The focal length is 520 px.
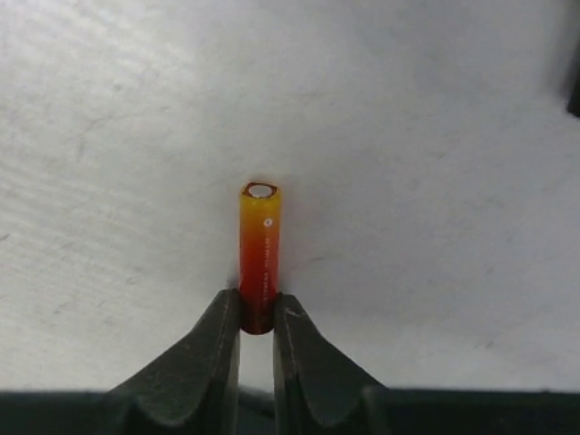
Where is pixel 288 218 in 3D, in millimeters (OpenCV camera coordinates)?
(-1, 0, 134)

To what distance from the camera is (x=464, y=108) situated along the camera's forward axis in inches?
4.67

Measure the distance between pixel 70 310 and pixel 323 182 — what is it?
8.6 cm

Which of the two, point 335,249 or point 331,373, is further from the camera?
point 335,249

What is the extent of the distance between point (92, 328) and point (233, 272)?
0.166 feet

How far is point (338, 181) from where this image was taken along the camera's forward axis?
12.8 centimetres

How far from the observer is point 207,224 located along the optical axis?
135 millimetres

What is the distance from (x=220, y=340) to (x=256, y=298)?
1.53 inches

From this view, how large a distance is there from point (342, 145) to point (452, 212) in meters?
0.04

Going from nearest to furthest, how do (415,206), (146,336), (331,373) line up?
1. (331,373)
2. (415,206)
3. (146,336)

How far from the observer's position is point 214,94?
11.6cm

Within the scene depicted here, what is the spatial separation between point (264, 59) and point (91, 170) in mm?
51

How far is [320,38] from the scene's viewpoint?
11.0cm

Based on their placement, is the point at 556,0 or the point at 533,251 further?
the point at 533,251

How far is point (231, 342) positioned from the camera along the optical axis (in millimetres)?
104

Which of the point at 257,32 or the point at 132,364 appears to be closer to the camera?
the point at 257,32

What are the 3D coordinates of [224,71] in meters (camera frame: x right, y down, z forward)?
(-0.014, -0.031, 0.113)

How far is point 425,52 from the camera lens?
111 millimetres

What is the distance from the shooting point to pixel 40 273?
0.473 ft

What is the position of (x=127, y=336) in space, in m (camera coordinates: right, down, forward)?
(-0.051, 0.037, 0.158)

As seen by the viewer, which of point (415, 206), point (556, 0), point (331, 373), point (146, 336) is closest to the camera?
point (331, 373)

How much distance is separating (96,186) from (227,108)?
40 mm

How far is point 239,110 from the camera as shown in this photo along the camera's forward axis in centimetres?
11.8
